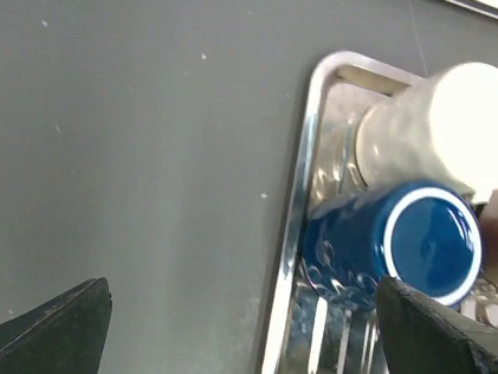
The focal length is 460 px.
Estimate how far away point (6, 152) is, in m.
0.281
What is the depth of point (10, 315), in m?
0.275
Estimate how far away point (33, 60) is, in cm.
29.0
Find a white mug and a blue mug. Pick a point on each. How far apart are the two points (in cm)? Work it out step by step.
White mug: at (459, 129), depth ~ 28.3 cm
Blue mug: at (412, 232), depth ~ 26.9 cm
Gap in the image plane ~ 7.2 cm
Depth gap = 28.3 - 26.9 = 1.4 cm
Straight-line distance = sqrt(gap in the image plane**2 + depth gap**2) = sqrt(7.2**2 + 1.4**2) = 7.3 cm
